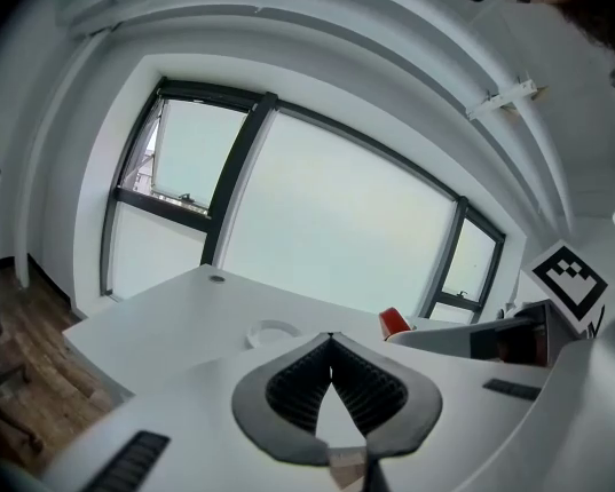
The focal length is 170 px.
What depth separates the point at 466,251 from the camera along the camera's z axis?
3.853 feet

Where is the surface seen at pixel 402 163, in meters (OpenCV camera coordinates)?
(0.637, -0.577, 1.003)

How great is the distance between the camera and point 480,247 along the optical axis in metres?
1.192

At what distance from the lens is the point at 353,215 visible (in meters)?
1.058

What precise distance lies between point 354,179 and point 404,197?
40.0cm

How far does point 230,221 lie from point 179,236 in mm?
362

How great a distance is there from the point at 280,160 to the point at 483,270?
7.029 ft

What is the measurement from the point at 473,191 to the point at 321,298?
1.381 metres

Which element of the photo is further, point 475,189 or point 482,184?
point 475,189

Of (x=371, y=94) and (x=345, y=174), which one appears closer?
(x=371, y=94)

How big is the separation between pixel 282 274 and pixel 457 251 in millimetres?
1450

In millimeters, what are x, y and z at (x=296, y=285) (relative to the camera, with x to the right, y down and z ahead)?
(-74, 249, 1074)

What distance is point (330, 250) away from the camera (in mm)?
1069

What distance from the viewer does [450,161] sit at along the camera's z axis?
78.0 centimetres

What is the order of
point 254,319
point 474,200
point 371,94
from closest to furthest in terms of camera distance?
point 254,319
point 371,94
point 474,200

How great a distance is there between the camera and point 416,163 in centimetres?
99.9

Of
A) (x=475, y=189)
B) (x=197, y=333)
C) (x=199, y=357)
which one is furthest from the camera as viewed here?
(x=475, y=189)

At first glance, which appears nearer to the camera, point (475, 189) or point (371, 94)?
point (371, 94)

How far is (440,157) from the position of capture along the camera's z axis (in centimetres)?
80.1

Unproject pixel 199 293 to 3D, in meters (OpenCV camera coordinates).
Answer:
(-0.320, 0.138, 0.468)

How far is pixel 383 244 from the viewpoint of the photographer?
110.0cm

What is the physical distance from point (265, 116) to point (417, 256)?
140.2 cm

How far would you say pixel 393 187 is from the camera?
106.2 centimetres
